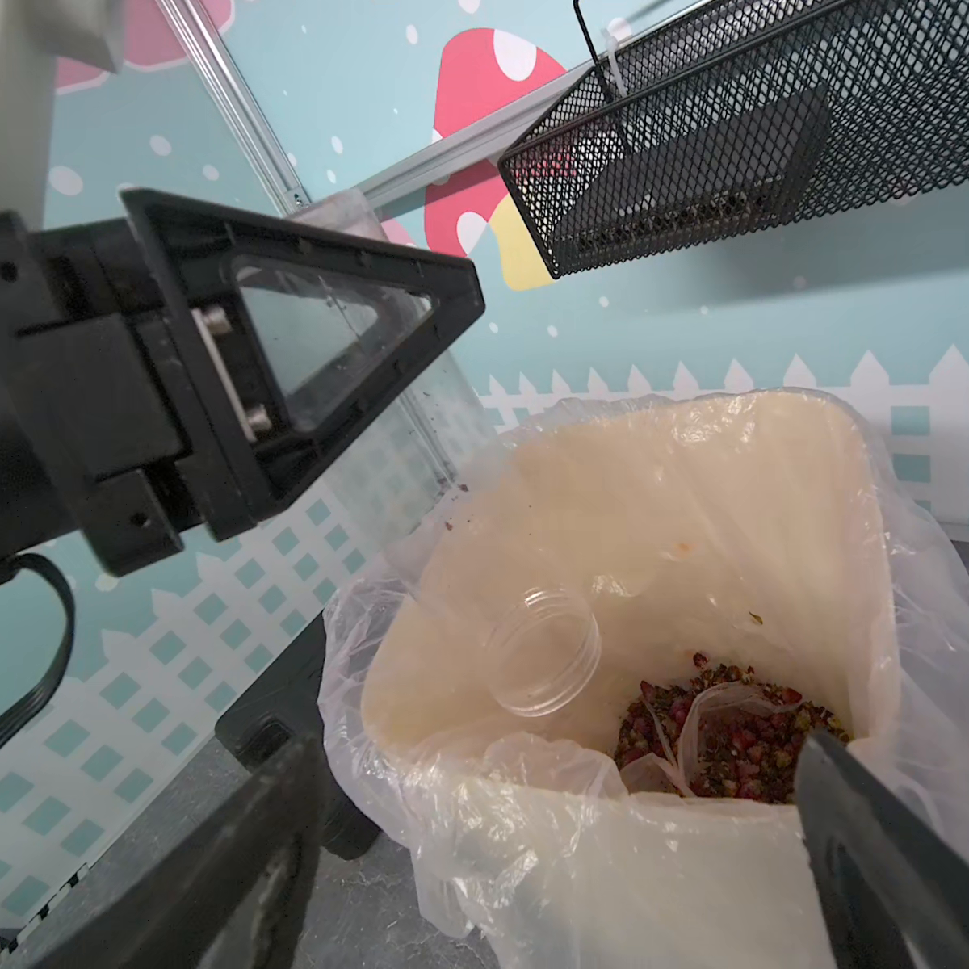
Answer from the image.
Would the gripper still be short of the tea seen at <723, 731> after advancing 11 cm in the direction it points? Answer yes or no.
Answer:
Yes.
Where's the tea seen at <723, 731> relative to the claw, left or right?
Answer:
Right.
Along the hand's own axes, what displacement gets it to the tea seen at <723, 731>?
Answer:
Right by 11.5 cm / down by 25.1 cm / forward by 21.5 cm.
